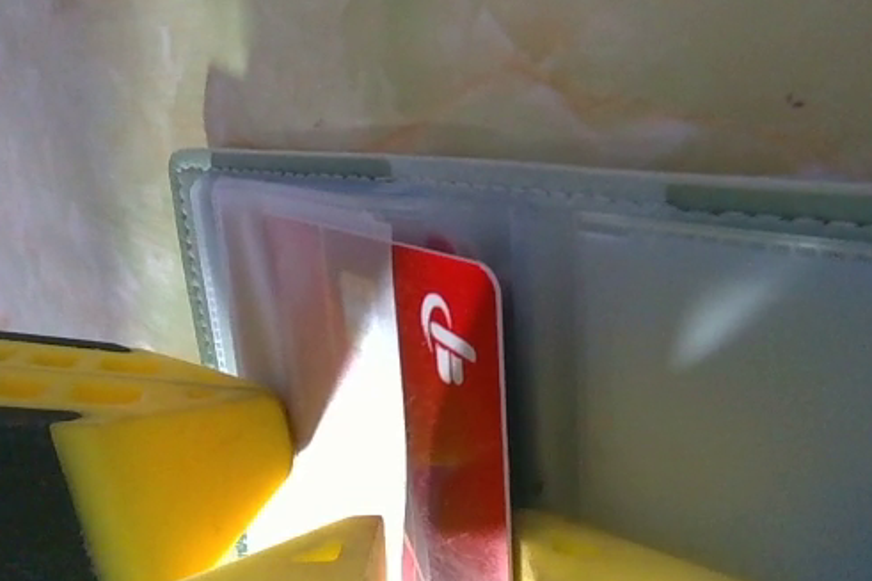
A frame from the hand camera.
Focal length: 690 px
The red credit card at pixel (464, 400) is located 22 millimeters from the end effector's fingertips.
